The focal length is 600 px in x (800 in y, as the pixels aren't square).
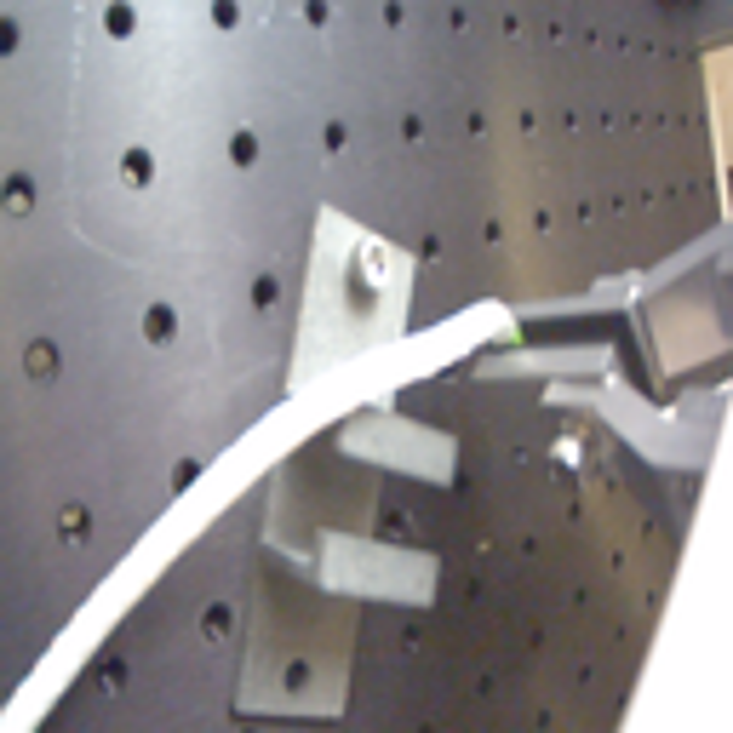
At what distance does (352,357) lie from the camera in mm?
148

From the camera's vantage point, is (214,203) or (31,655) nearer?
(31,655)

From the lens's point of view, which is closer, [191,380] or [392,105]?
[191,380]

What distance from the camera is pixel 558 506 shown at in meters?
0.200

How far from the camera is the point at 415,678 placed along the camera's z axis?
0.163m

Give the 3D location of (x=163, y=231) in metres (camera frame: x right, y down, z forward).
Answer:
(-0.044, -0.022, 0.122)

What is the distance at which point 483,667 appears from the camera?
0.587 feet

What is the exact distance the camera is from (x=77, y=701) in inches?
4.30

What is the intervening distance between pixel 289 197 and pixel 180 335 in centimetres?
3.6

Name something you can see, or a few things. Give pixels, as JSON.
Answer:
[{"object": "cable", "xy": [254, 449]}]

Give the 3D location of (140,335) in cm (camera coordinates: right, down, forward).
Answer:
(-4.8, -0.6, 11.9)

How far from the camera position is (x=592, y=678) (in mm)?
216

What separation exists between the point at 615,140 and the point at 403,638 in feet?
0.552

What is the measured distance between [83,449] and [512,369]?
0.294ft

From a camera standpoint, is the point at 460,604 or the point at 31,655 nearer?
the point at 31,655

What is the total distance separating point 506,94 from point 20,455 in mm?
161

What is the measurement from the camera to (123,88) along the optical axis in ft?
0.380

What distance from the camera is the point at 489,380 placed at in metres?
0.128
